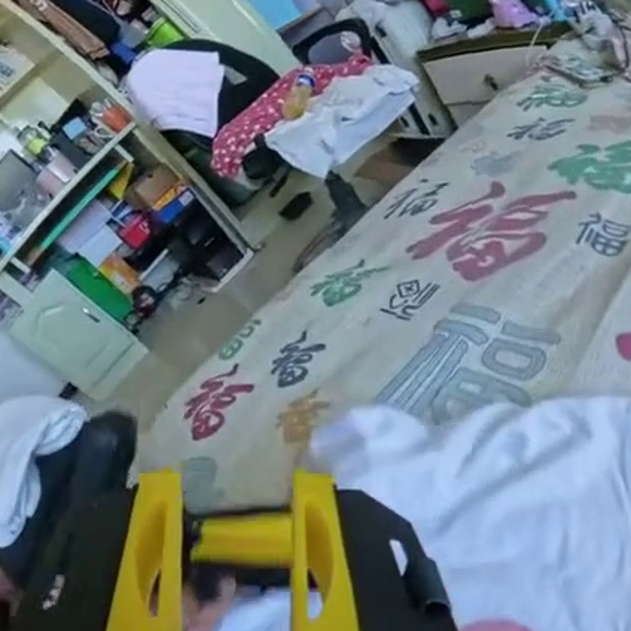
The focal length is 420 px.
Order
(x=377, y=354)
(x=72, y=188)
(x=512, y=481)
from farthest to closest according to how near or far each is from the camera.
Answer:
(x=72, y=188) → (x=377, y=354) → (x=512, y=481)

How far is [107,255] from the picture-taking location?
7.739 feet

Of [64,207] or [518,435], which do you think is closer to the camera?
[518,435]

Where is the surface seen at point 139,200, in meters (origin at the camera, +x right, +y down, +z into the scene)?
(-0.898, -0.672, 2.192)

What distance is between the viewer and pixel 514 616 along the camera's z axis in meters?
0.212

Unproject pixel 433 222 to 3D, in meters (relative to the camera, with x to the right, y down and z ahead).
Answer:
(0.182, -0.150, 0.670)

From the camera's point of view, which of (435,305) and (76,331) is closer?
(435,305)

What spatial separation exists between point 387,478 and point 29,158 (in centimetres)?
266.9

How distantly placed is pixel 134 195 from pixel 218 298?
0.740 metres

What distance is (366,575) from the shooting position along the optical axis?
0.241 ft

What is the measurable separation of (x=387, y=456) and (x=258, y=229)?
227.7cm

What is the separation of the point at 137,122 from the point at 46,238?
0.753 m

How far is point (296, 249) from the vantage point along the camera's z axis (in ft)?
6.967

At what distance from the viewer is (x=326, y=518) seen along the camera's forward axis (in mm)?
88

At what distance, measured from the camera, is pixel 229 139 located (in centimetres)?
134.3

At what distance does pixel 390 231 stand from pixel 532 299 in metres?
0.326

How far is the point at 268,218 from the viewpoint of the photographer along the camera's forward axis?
2.550 m

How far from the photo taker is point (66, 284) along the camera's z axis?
196.3cm

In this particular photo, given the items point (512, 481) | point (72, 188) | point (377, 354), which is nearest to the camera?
point (512, 481)

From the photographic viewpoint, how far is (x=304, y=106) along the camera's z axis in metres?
1.319

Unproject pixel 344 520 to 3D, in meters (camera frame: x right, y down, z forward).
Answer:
(0.008, 0.046, 0.089)

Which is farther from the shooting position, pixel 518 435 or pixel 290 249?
pixel 290 249

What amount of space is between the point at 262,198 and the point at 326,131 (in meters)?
1.469
